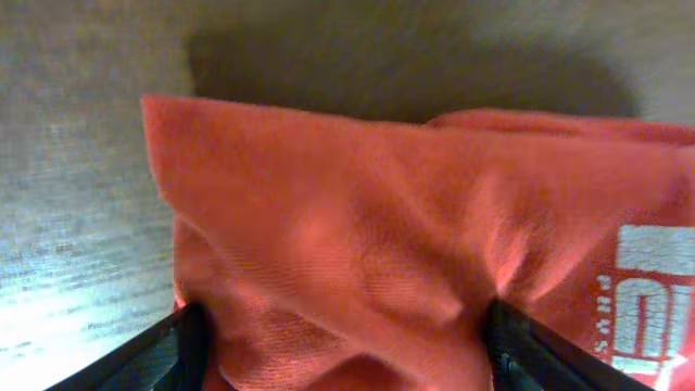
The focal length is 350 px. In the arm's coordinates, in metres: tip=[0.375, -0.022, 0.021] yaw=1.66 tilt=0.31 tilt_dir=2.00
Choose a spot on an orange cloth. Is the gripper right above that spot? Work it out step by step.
Orange cloth: pixel (358, 217)
Where the gripper would land: (345, 321)
Offset right in the image ≈ 0.005 m
Offset up in the image ≈ 0.029 m
Image right, in the arm's axes = (cos(yaw), sin(yaw)) = (cos(1.66), sin(1.66)) = (-0.089, 0.996)
Image up, in the arm's axes = (-sin(yaw), cos(yaw)) = (-0.996, -0.089)
Move = offset right × image right + offset up × image up = 0.005 × (-0.089, 0.996) + 0.029 × (-0.996, -0.089) = (-0.029, 0.002) m
Target = tip + move = (0.375, -0.022) + (-0.029, 0.002) = (0.346, -0.020) m
Length of the move = √((-0.029)² + 0.002²) = 0.029 m
Lined up (within 0.02 m)? 0.029 ≥ 0.02, so no
